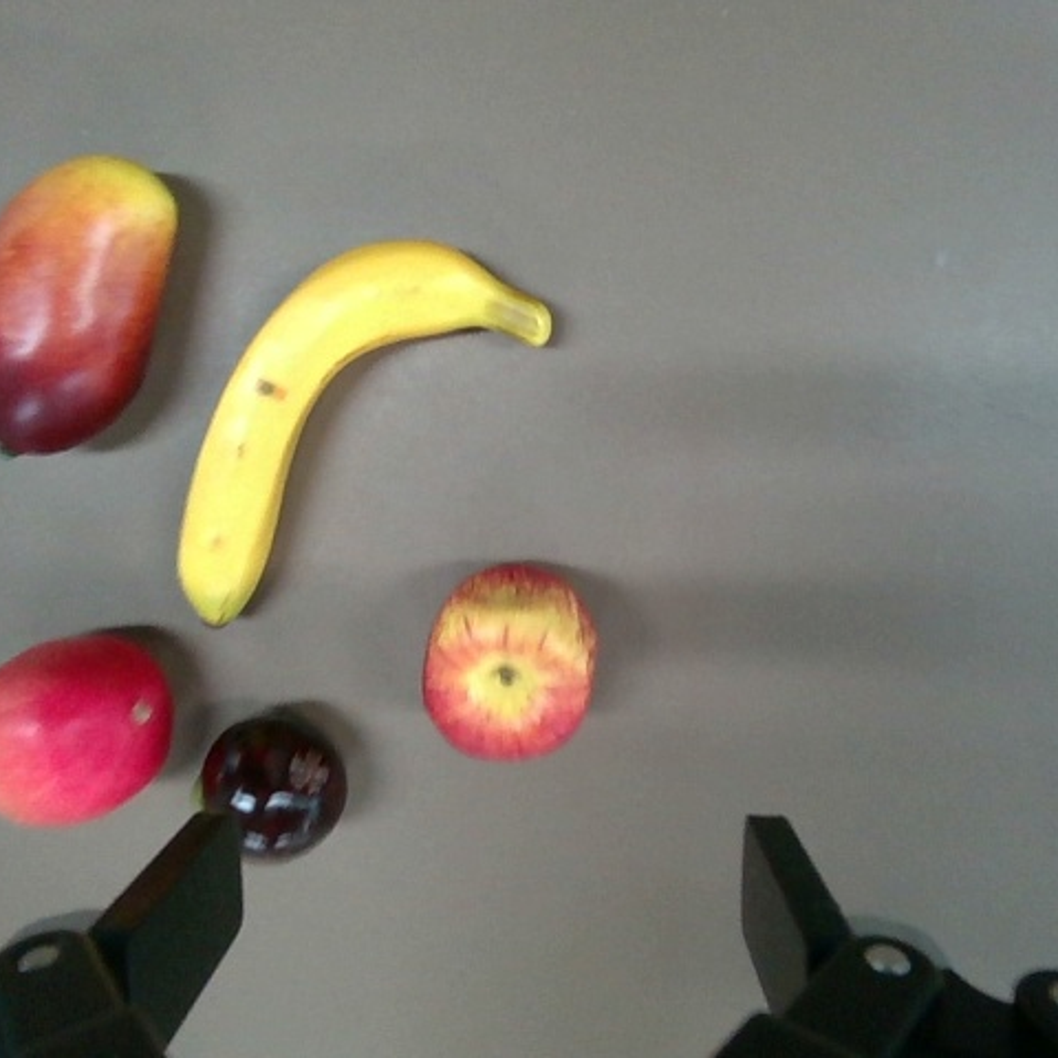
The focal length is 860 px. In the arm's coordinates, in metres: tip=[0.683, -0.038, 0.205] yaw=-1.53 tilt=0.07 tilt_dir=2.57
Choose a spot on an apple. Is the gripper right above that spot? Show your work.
Apple: pixel (510, 657)
Spot straight below the gripper: (532, 650)
Error right in the image ≈ -0.008 m
Error up in the image ≈ -0.003 m
Image right, in the arm's axes = (cos(yaw), sin(yaw)) = (cos(-1.53), sin(-1.53)) = (0.041, -0.999)
Image up, in the arm's axes = (-sin(yaw), cos(yaw)) = (0.999, 0.041)
Move = error right * image right + error up * image up = -0.008 * (0.041, -0.999) + (-0.003) * (0.999, 0.041) = (-0.003, 0.008) m
Target = tip + move = (0.683, -0.038) + (-0.003, 0.008) = (0.680, -0.030) m
Length of the move = sqrt((-0.003)^2 + 0.008^2) = 0.009 m
Lined up (within 0.02 m)? 0.009 < 0.02, so yes
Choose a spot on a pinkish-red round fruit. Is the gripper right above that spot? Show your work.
Pinkish-red round fruit: pixel (65, 724)
Spot straight below the gripper: (532, 650)
Error right in the image ≈ -0.180 m
Error up in the image ≈ -0.028 m
Image right, in the arm's axes = (cos(yaw), sin(yaw)) = (cos(-1.53), sin(-1.53)) = (0.041, -0.999)
Image up, in the arm's axes = (-sin(yaw), cos(yaw)) = (0.999, 0.041)
Move = error right * image right + error up * image up = -0.180 * (0.041, -0.999) + (-0.028) * (0.999, 0.041) = (-0.035, 0.179) m
Target = tip + move = (0.683, -0.038) + (-0.035, 0.179) = (0.648, 0.141) m
Length of the move = sqrt((-0.035)^2 + 0.179^2) = 0.182 m
Lined up (within 0.02 m)? 0.182 >= 0.02, so no
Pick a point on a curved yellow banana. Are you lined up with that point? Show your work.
Curved yellow banana: pixel (307, 397)
Spot straight below the gripper: (532, 650)
Error right in the image ≈ -0.086 m
Error up in the image ≈ 0.094 m
Image right, in the arm's axes = (cos(yaw), sin(yaw)) = (cos(-1.53), sin(-1.53)) = (0.041, -0.999)
Image up, in the arm's axes = (-sin(yaw), cos(yaw)) = (0.999, 0.041)
Move = error right * image right + error up * image up = -0.086 * (0.041, -0.999) + 0.094 * (0.999, 0.041) = (0.090, 0.090) m
Target = tip + move = (0.683, -0.038) + (0.090, 0.090) = (0.773, 0.052) m
Length of the move = sqrt(0.090^2 + 0.090^2) = 0.127 m
Lined up (within 0.02 m)? 0.127 >= 0.02, so no
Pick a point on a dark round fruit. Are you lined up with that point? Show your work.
Dark round fruit: pixel (270, 785)
Spot straight below the gripper: (532, 650)
Error right in the image ≈ -0.107 m
Error up in the image ≈ -0.059 m
Image right, in the arm's axes = (cos(yaw), sin(yaw)) = (cos(-1.53), sin(-1.53)) = (0.041, -0.999)
Image up, in the arm's axes = (-sin(yaw), cos(yaw)) = (0.999, 0.041)
Move = error right * image right + error up * image up = -0.107 * (0.041, -0.999) + (-0.059) * (0.999, 0.041) = (-0.063, 0.104) m
Target = tip + move = (0.683, -0.038) + (-0.063, 0.104) = (0.620, 0.066) m
Length of the move = sqrt((-0.063)^2 + 0.104^2) = 0.122 m
Lined up (within 0.02 m)? 0.122 >= 0.02, so no
